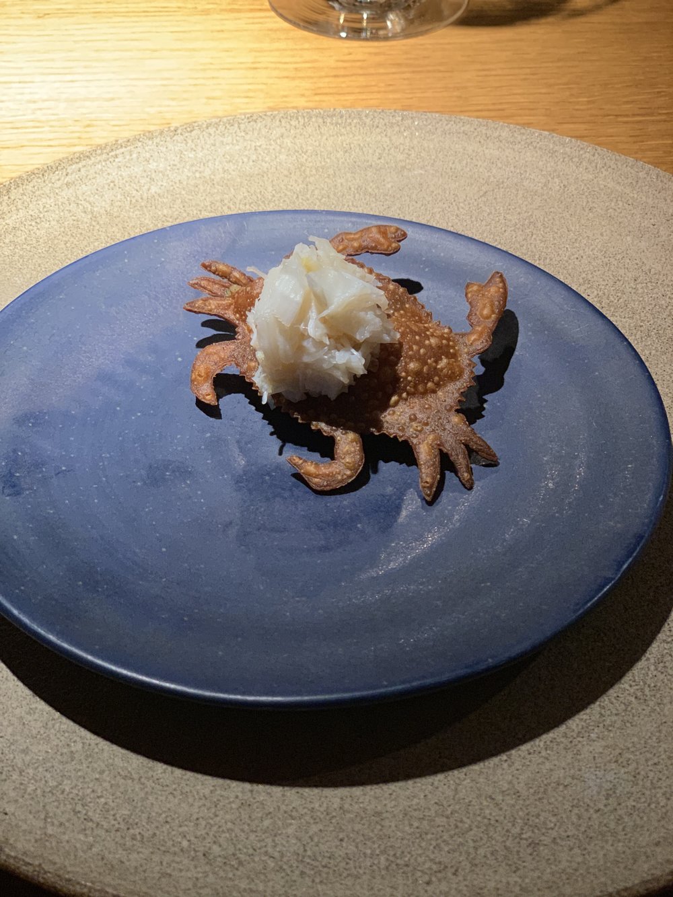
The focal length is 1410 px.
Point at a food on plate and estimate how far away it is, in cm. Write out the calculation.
Position in the image: (352, 353)
Edge pixels: (190, 283), (494, 453)
Span in the image = √((494 - 190)² + (453 - 283)²) = 348 px
Actual span ≈ 10.9 cm
Distance = focal length · actual span / span in the image = 1410 · 10.9 / 348 = 44.2 cm
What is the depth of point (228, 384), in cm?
46.5
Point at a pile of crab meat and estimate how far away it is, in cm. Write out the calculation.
Position in the image: (316, 325)
Edge pixels: (287, 398), (343, 256)
Span in the image = √((343 - 287)² + (398 - 256)²) = 153 px
Actual span ≈ 4.7 cm
Distance = focal length · actual span / span in the image = 1410 · 4.7 / 153 = 43.3 cm
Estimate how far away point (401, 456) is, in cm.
44.0
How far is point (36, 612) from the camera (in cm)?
38.3
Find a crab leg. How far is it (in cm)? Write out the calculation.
Position in the image: (484, 311)
Edge pixels: (472, 355), (494, 271)
Span in the image = √((494 - 472)² + (355 - 271)²) = 87 px
Actual span ≈ 2.9 cm
Distance = focal length · actual span / span in the image = 1410 · 2.9 / 87 = 47.0 cm
